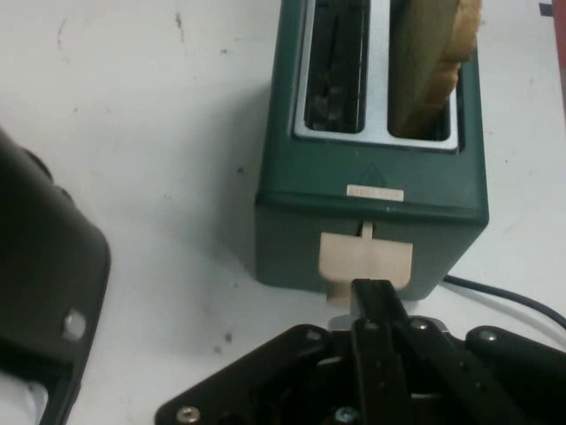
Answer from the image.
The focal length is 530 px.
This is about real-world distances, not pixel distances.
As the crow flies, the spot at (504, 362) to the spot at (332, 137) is 0.191 m.
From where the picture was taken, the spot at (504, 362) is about 0.132 m away.
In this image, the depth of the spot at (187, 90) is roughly 0.504 m.
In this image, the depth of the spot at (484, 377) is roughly 0.109 m.
